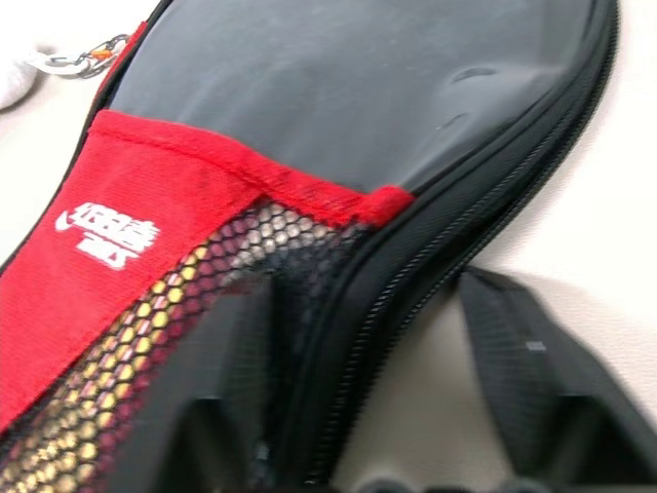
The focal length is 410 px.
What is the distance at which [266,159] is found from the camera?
0.370 ft

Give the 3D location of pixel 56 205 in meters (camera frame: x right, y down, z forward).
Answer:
(-0.084, -0.013, 0.125)

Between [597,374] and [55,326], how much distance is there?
0.388ft

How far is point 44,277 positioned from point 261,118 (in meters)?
0.075

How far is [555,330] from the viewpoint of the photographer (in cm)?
7.0

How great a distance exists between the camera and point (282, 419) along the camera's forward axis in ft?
0.271

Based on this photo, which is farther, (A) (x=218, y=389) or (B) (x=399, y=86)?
(B) (x=399, y=86)

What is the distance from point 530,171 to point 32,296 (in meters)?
0.132

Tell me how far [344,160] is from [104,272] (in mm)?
69

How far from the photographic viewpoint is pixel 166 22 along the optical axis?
14.8cm

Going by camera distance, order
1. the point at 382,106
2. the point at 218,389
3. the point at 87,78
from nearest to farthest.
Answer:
the point at 218,389 < the point at 382,106 < the point at 87,78

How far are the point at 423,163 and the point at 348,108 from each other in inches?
1.24

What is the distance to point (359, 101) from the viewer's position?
0.372ft

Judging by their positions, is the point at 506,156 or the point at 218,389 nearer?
the point at 218,389

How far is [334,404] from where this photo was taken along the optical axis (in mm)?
84

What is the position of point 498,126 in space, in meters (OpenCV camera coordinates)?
(0.042, -0.029, 0.096)

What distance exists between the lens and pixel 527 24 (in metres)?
0.111

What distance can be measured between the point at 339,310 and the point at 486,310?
0.030 meters

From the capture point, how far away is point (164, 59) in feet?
0.455

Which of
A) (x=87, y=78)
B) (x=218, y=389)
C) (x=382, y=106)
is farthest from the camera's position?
(x=87, y=78)

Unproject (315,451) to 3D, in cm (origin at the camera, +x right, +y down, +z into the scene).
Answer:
(-0.1, 4.3, 8.3)

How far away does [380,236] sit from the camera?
89 millimetres

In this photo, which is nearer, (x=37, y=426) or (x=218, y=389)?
(x=218, y=389)
